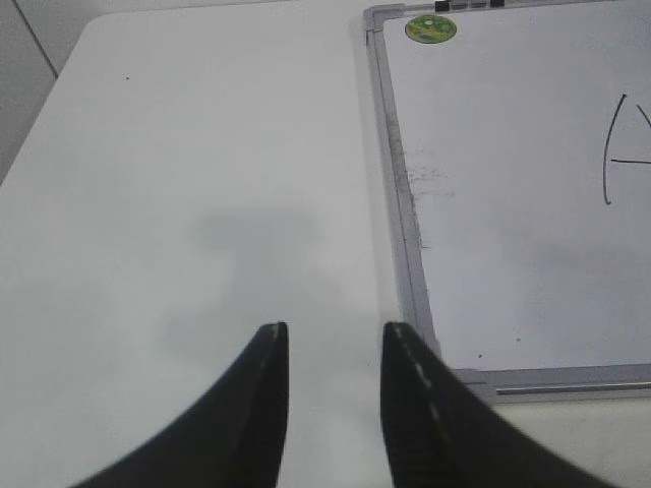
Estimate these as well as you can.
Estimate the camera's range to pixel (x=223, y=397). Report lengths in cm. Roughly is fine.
8 cm
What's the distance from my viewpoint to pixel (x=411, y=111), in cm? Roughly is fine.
46 cm
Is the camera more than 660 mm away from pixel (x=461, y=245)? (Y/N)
N
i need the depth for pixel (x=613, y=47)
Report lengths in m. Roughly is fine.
0.50 m
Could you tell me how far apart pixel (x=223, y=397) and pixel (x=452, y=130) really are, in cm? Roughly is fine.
40 cm
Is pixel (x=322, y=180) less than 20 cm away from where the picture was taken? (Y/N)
N
